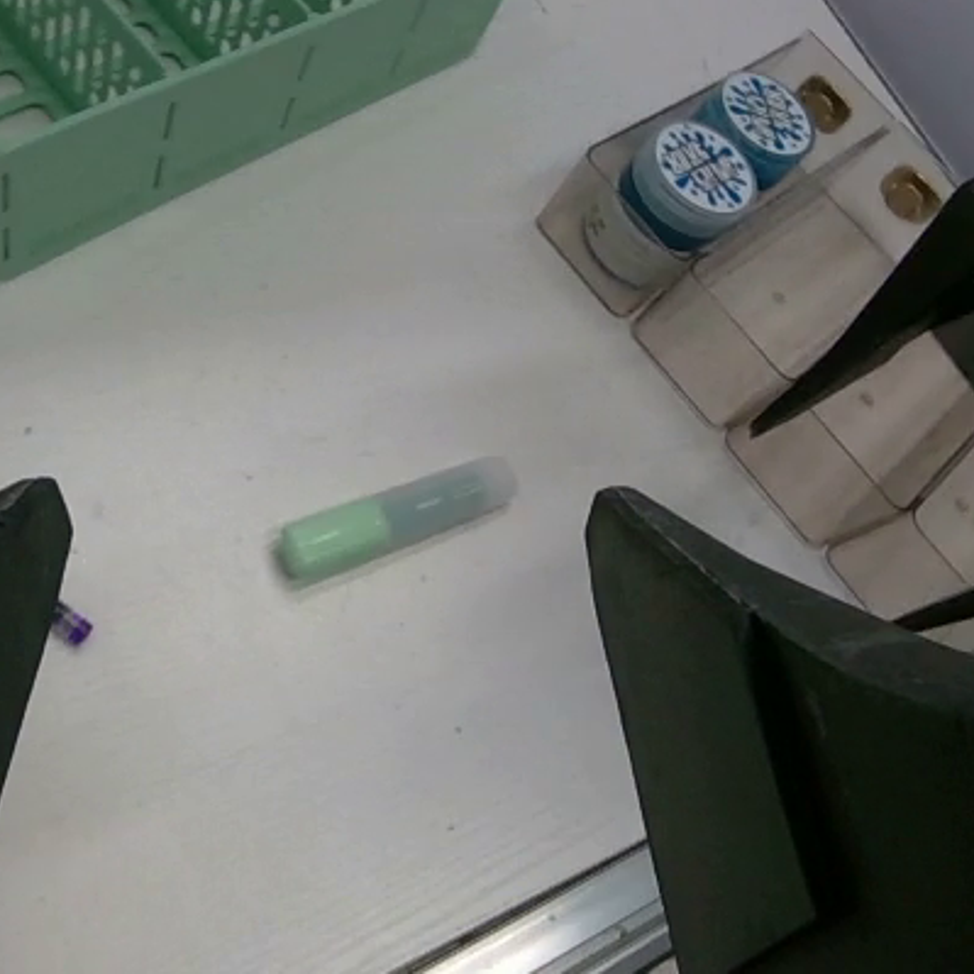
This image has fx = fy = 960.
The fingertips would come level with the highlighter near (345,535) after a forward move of 0.13 metres.
